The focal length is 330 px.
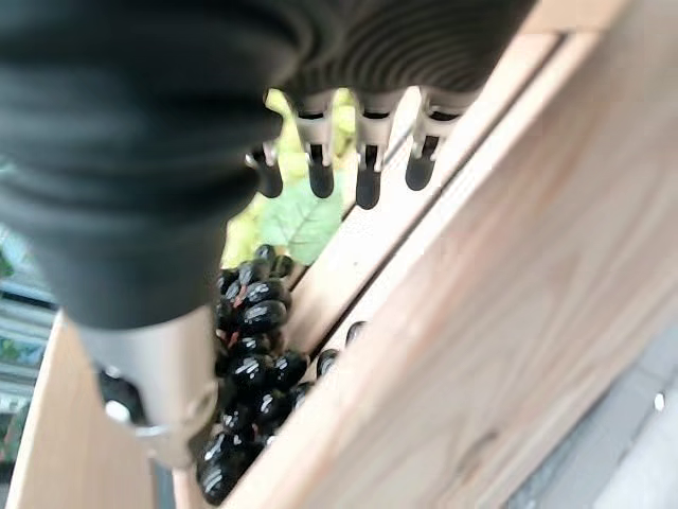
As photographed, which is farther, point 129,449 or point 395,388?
point 129,449

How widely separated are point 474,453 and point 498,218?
7.7cm

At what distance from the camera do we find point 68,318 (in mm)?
65

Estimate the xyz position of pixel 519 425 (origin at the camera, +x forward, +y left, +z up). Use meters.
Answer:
(0.106, -0.061, -0.048)

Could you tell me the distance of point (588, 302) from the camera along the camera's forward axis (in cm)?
8.4

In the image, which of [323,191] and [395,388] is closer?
[395,388]

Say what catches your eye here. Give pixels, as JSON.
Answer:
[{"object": "black grapes", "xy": [249, 371]}]

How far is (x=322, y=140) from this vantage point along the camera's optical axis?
15.0 centimetres

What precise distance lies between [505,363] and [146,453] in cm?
21.0

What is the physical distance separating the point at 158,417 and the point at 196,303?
0.103 feet

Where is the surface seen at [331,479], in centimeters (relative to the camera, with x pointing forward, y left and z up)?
(6.7, -0.1, -4.2)

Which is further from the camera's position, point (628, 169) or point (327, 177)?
point (327, 177)

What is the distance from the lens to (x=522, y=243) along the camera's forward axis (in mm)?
61

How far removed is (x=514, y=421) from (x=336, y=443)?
0.223 feet

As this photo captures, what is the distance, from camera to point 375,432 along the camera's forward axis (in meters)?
0.067

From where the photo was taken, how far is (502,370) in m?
0.081

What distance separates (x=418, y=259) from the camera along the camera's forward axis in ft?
0.209

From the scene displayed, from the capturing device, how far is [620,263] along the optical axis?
82 mm
